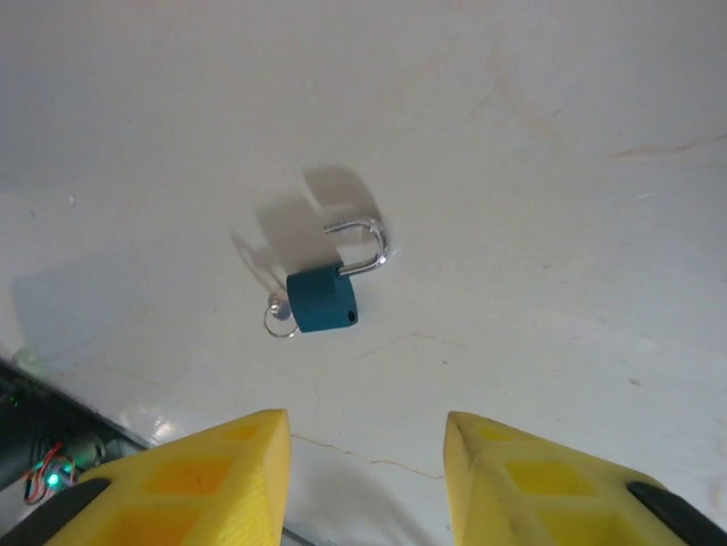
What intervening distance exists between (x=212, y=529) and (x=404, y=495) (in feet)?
0.551

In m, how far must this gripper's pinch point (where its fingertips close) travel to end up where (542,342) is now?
0.078

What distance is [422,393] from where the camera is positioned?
176 millimetres

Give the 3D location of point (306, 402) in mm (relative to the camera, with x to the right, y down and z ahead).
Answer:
(-26, 61, 212)

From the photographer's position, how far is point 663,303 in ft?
0.407

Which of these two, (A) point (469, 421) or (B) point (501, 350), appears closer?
(A) point (469, 421)

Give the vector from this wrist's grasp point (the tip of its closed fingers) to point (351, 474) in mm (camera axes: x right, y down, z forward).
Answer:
(-6, 64, 121)

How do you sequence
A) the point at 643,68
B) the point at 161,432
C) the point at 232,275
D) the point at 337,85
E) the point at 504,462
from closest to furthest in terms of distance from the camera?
1. the point at 504,462
2. the point at 643,68
3. the point at 337,85
4. the point at 232,275
5. the point at 161,432

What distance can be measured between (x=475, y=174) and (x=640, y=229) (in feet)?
0.157

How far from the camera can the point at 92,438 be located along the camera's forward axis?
0.332 metres

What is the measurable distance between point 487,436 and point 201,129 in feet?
0.542

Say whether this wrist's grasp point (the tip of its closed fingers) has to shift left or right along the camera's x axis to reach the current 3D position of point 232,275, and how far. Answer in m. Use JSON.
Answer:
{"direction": "left", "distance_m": 0.061}

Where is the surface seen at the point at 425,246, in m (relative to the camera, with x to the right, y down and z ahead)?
(0.022, -0.009, 0.154)

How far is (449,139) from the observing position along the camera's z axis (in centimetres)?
13.8

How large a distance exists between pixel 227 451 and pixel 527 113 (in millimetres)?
113

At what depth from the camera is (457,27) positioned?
4.95 inches

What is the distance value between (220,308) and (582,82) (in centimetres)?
17.7

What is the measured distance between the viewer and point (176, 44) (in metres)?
0.177

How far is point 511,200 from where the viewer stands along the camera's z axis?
135mm

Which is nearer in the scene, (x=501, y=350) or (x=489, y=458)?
(x=489, y=458)

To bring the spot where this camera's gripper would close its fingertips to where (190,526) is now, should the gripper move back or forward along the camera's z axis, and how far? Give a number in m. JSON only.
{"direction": "back", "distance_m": 0.039}

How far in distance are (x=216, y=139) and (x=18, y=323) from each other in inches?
11.08

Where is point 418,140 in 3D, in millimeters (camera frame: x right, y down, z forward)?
(18, -42, 143)

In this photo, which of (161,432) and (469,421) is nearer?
(469,421)

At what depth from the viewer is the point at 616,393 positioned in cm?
13.9

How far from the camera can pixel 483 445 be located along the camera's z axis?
7.4 centimetres

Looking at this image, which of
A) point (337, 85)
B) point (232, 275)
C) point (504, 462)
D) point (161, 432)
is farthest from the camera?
point (161, 432)
